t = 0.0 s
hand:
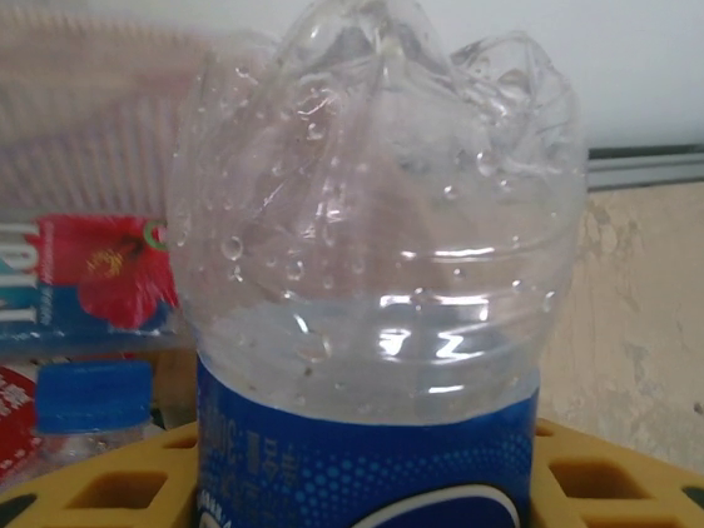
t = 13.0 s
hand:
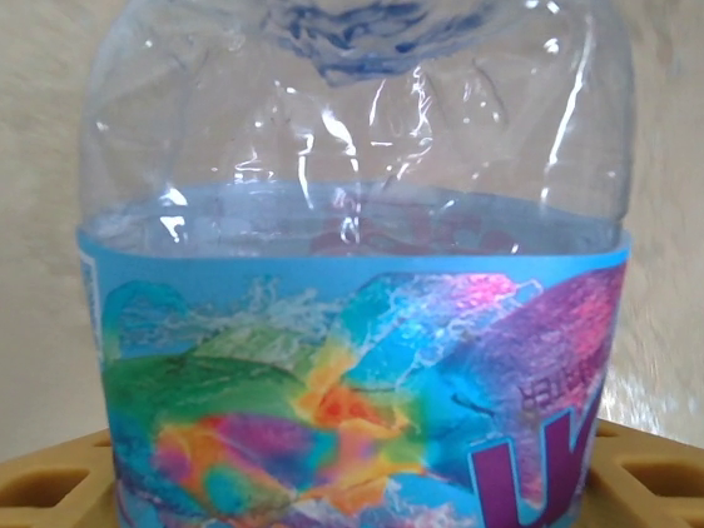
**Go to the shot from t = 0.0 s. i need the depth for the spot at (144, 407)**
About 149 millimeters.

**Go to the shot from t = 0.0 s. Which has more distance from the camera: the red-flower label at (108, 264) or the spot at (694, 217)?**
The spot at (694, 217), I'd say.

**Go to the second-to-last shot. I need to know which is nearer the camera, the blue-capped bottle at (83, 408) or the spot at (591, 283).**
The blue-capped bottle at (83, 408), by the look of it.

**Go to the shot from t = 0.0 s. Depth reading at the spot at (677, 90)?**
It's roughly 618 millimeters from the lens.

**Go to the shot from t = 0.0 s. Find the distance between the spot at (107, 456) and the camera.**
Estimated at 74 millimeters.

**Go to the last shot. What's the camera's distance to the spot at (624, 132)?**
Somewhere near 369 millimeters.

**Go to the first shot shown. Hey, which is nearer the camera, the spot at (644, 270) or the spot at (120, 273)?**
The spot at (120, 273) is in front.

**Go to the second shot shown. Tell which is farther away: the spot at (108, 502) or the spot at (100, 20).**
The spot at (100, 20) is the farther one.

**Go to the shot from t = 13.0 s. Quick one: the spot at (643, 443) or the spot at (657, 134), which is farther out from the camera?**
That's the spot at (657, 134).

